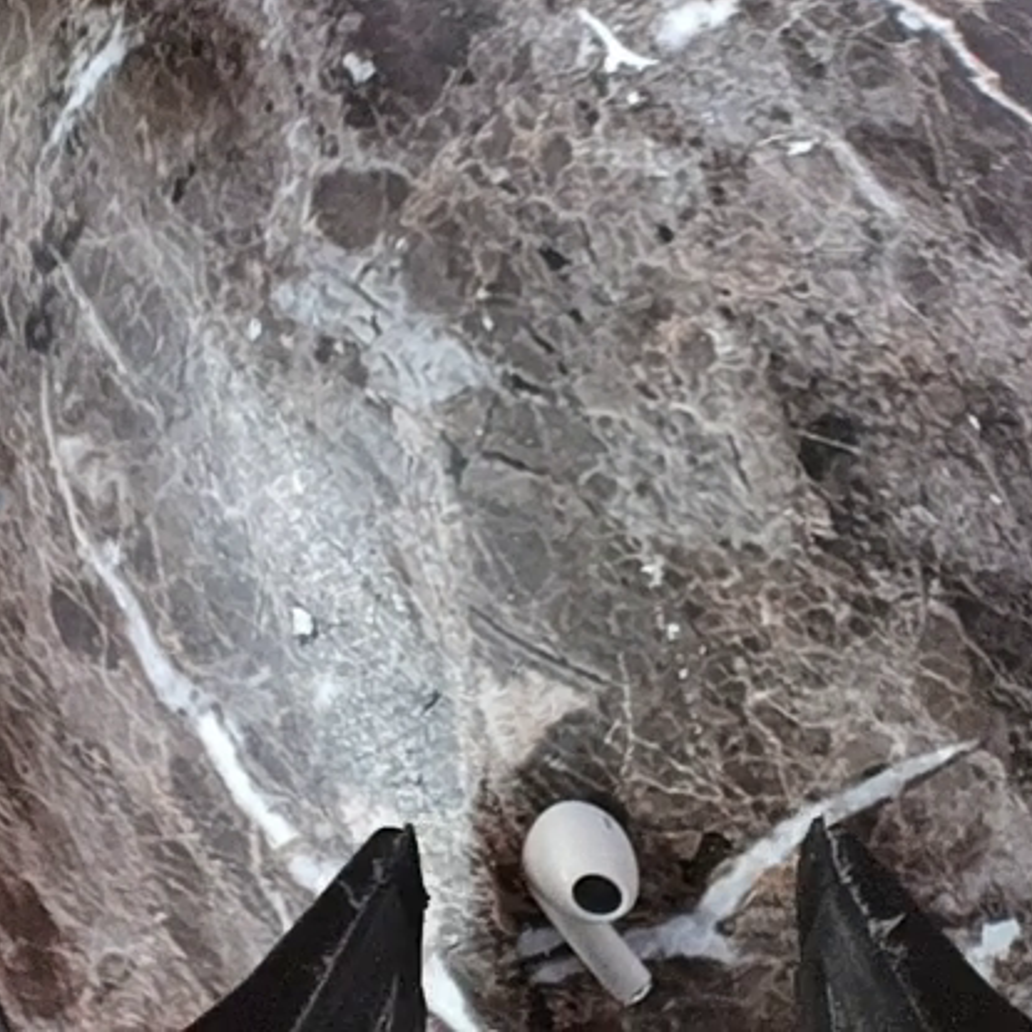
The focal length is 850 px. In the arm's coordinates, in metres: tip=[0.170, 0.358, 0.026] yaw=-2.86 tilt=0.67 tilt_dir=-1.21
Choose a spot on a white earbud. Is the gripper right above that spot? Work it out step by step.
White earbud: at (578, 859)
Where the gripper would land: (613, 862)
Offset right in the picture: about -0.004 m
Offset up in the picture: about 0.000 m
Picture right, in the arm's axes = (cos(yaw), sin(yaw)) = (cos(-2.86), sin(-2.86)) = (-0.961, -0.278)
Picture up, in the arm's axes = (-sin(yaw), cos(yaw)) = (0.278, -0.961)
Move = offset right * picture right + offset up * picture up = -0.004 * (-0.961, -0.278) + 0.000 * (0.278, -0.961) = (0.004, 0.001) m
New position = tip + move = (0.170, 0.358) + (0.004, 0.001) = (0.174, 0.359) m
Length of the move = sqrt(0.004^2 + 0.001^2) = 0.004 m
Lined up (within 0.02 m)? 0.004 < 0.02, so yes
